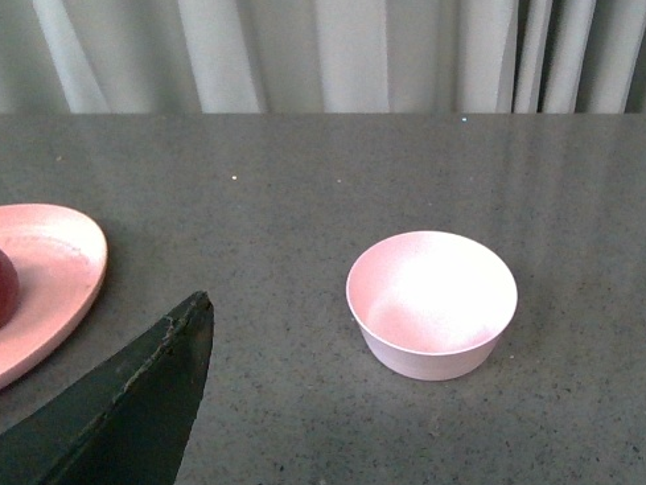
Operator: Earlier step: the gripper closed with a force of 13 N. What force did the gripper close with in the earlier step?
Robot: 13 N
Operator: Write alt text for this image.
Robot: Pink dishes on a dark tabletop in front of a light curtain.
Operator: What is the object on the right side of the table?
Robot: It is an empty pink bowl.
Operator: Do I correct left or right to get aligned with the bowl @ (431, 305)? Tell me briefly.
Robot: Right!
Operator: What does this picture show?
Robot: A pink bowl sits on a dark speckled surface, with a pink plate holding a dark red round object at the left, a dark gripper part in the lower left corner and a pale curtain behind.
